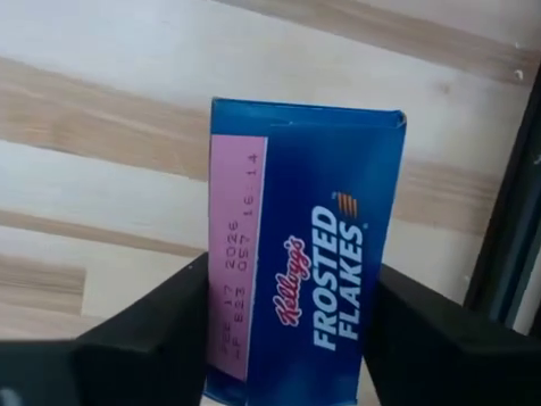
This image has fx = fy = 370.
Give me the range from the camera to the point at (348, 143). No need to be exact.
7 cm
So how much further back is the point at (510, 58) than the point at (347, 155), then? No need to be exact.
11 cm
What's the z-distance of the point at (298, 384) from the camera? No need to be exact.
9 cm
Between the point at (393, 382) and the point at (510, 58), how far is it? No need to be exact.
18 cm
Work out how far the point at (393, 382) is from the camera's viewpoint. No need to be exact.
8 cm
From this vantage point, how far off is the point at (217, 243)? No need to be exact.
8 cm
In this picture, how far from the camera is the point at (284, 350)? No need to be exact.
8 cm
